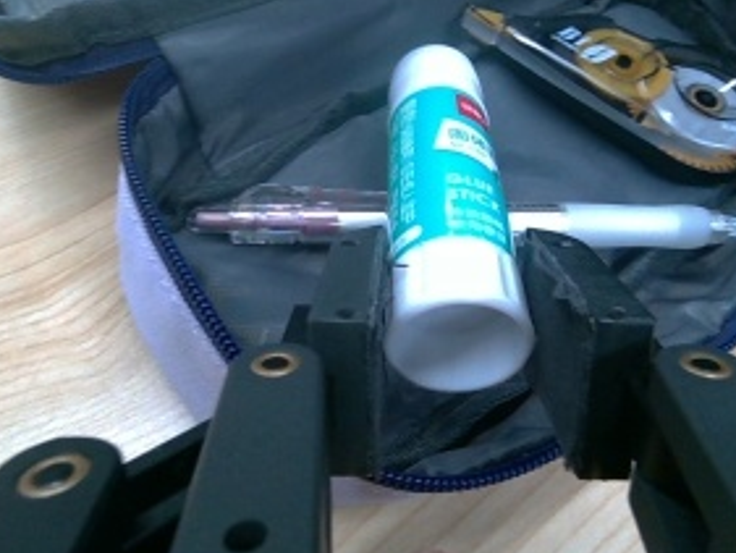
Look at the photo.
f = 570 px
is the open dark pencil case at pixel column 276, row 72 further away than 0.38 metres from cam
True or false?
False
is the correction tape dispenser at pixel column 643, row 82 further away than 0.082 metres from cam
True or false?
True
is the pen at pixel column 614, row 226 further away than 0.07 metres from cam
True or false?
True
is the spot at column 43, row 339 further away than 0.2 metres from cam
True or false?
False
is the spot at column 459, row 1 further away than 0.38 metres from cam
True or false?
False
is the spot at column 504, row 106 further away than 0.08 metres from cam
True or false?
True
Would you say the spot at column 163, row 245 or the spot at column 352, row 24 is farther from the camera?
The spot at column 352, row 24
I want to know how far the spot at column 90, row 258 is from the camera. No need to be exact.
Approximately 0.15 metres
